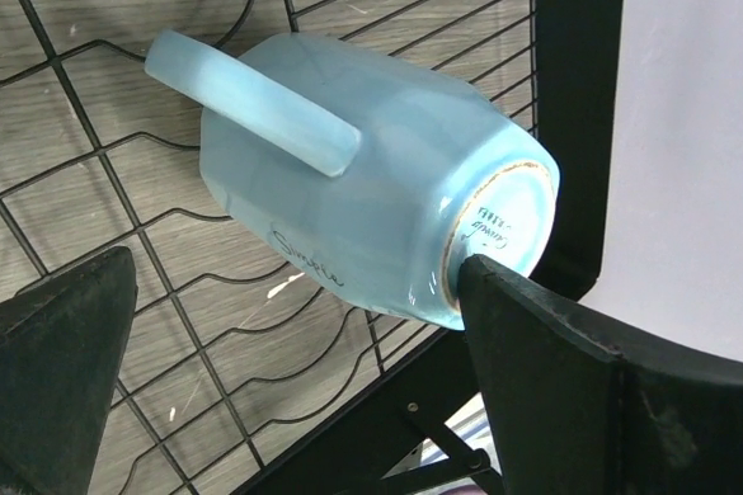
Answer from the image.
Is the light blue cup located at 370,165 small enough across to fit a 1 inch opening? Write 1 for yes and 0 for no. 0
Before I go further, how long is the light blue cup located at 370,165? 4.5 inches
